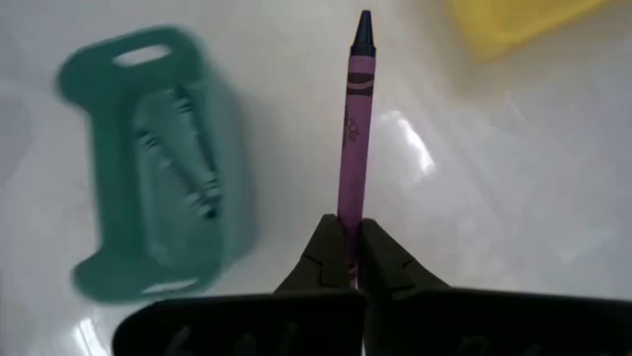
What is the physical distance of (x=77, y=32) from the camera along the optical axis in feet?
0.889

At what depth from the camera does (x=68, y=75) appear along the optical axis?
0.199 m

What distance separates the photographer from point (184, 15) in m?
0.256

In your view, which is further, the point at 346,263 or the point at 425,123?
the point at 425,123

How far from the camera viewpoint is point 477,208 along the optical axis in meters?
0.206

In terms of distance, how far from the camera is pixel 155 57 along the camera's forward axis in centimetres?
21.1

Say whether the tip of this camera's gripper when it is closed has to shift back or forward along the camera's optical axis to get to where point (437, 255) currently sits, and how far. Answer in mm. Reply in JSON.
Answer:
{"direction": "forward", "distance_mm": 98}

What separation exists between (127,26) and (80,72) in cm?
8.6

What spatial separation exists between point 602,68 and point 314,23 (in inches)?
7.62

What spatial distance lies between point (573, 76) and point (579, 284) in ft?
0.429

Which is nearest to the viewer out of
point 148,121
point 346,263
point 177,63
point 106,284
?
point 346,263

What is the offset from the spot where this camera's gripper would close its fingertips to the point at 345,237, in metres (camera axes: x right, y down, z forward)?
(-0.004, -0.002, -0.018)

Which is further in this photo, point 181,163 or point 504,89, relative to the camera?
point 181,163

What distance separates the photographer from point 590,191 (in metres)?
0.195

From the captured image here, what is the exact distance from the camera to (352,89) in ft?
0.317

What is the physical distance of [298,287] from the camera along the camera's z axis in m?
0.060

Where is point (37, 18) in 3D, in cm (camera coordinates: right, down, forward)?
(-25.2, -14.3, 27.9)

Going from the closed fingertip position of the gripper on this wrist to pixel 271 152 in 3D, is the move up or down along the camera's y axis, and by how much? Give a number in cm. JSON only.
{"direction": "up", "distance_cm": 3.9}

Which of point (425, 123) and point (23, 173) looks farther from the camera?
point (23, 173)

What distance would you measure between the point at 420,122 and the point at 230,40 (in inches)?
6.22

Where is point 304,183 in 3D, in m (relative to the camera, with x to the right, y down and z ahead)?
(-0.012, 0.002, 0.227)

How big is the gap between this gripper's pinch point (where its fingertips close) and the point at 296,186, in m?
0.123

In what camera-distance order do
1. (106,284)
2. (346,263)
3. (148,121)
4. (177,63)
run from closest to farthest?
(346,263) < (106,284) < (177,63) < (148,121)

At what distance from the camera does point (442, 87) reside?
8.53 inches

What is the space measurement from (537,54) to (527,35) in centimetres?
1.6

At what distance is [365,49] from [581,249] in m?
0.195

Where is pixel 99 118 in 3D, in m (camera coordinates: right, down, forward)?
(-0.156, -0.044, 0.220)
